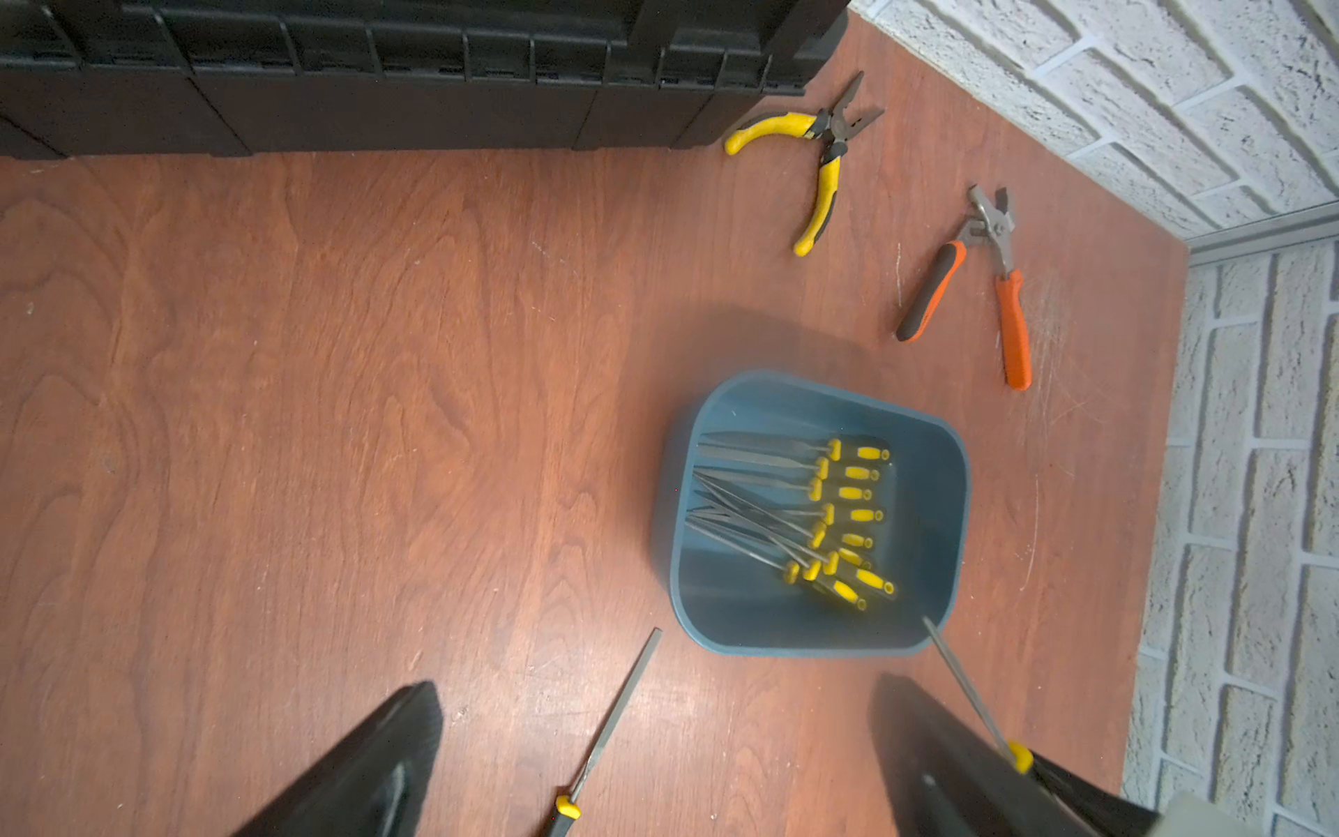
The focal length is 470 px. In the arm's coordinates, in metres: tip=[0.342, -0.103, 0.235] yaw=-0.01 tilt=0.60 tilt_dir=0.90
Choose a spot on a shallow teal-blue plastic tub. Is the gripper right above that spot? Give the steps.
Shallow teal-blue plastic tub: at (741, 614)
Going straight down, the gripper lands at: (523, 514)
Error right in the picture: about 0.143 m
Error up in the picture: about -0.070 m
Picture right, in the arm's axes = (cos(yaw), sin(yaw)) = (cos(-0.01), sin(-0.01)) = (1.000, -0.010)
Picture up, in the arm's axes = (-sin(yaw), cos(yaw)) = (0.010, 1.000)
Move = error right * picture right + error up * picture up = 0.143 * (1.000, -0.010) + (-0.070) * (0.010, 1.000) = (0.142, -0.071) m
Goal = tip + move = (0.342, -0.103) + (0.142, -0.071) = (0.484, -0.174) m
Length of the move = sqrt(0.142^2 + (-0.071)^2) = 0.159 m
Lined up (within 0.02 m)? 0.159 >= 0.02, so no
